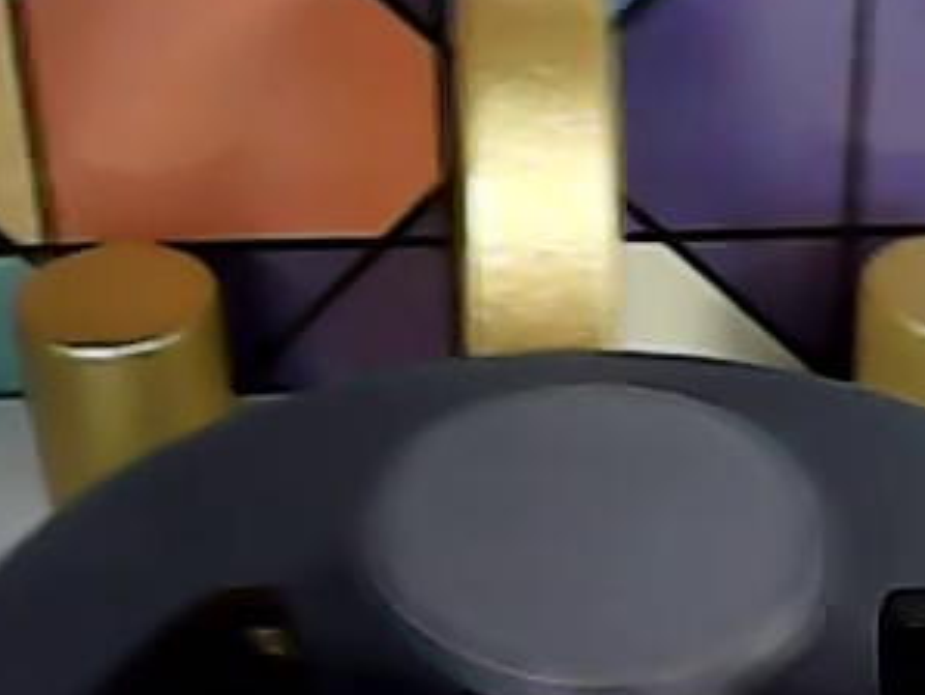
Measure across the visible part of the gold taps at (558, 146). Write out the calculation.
Real span ≈ 1.5 cm
Endpoints: (456, 150), (618, 145)
Span in the image = √((618 − 456)² + (150 − 145)²) = 162 px
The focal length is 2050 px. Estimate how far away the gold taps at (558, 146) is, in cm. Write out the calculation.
Distance from the camera = focal length × real span ÷ span in the image = 2050 × 1.5 ÷ 162 = 19.0 cm
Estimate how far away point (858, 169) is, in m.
0.27
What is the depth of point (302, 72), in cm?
25.4
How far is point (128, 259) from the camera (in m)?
0.25
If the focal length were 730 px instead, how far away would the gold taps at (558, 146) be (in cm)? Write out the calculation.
Distance from the camera = focal length × real span ÷ span in the image = 730 × 1.5 ÷ 162 = 6.8 cm
